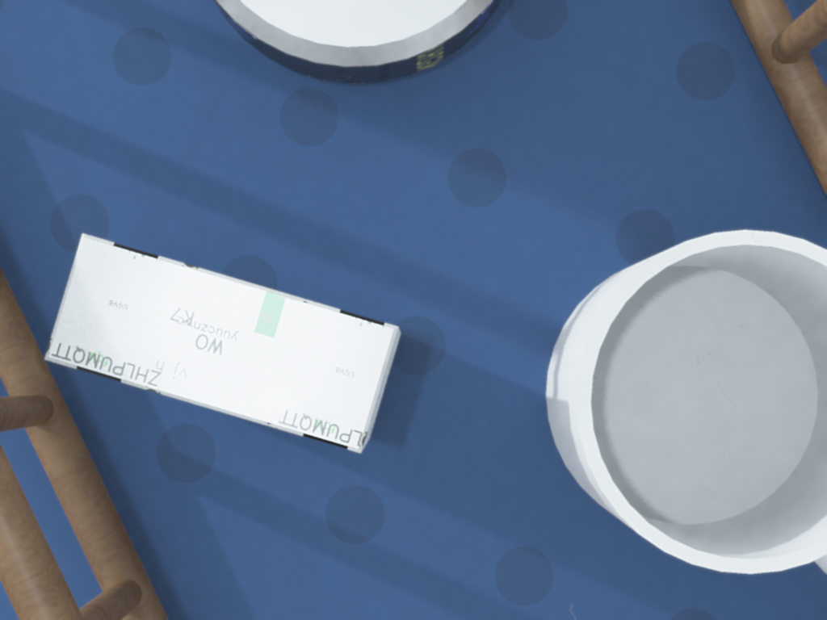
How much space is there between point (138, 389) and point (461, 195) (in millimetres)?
97

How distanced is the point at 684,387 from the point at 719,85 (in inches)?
3.10

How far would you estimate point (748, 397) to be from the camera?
45.1 cm

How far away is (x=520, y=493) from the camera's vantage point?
0.45 metres

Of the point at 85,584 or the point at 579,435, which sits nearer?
the point at 579,435

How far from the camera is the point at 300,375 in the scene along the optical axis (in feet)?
1.23

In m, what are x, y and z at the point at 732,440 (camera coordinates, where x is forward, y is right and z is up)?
(0.450, 0.081, -0.033)

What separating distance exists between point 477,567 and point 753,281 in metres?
0.10

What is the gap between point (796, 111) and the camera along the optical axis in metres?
0.45

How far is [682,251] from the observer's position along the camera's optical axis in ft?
1.22

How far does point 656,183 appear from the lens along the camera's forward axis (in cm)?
45.6

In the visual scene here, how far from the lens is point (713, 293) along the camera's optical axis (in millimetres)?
451

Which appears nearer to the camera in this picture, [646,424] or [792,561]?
[792,561]

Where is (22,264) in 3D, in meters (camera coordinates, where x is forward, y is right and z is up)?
(0.456, -0.101, 0.012)

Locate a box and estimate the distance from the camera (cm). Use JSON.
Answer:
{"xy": [223, 343], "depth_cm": 37.5}

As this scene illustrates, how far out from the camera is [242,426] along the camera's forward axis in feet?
1.49

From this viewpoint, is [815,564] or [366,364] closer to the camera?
[366,364]
